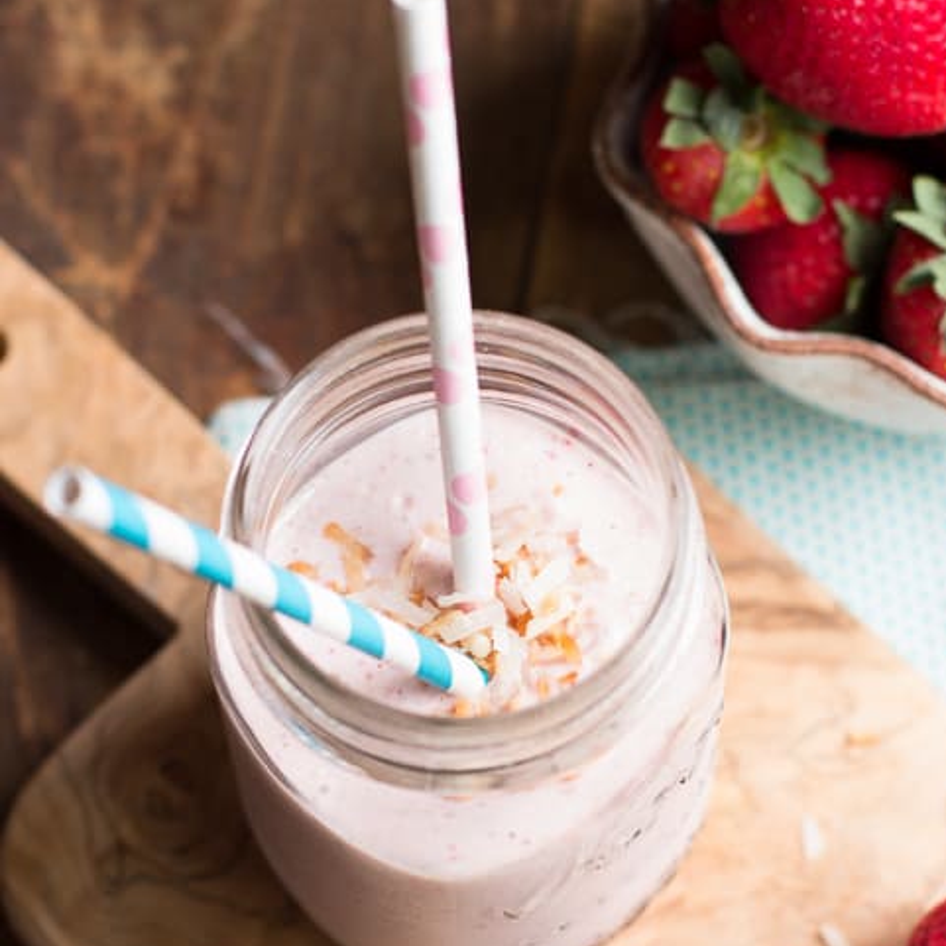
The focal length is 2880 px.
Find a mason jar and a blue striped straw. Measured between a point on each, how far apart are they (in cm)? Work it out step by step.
Mason jar: at (492, 785), depth ≈ 44.0 cm
Blue striped straw: at (256, 579), depth ≈ 40.8 cm
Offset in the image plane ≈ 4.5 cm
Depth offset = 44.0 − 40.8 = 3.2 cm
Distance = √(offset in the image plane² + depth offset²) = √(4.5² + 3.2²) = 5.5 cm
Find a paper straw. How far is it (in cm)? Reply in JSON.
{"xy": [443, 268], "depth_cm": 40.7}
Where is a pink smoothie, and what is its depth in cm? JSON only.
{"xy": [549, 630], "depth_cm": 46.0}
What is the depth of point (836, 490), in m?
0.595
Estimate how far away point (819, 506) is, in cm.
59.4
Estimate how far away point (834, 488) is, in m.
0.595
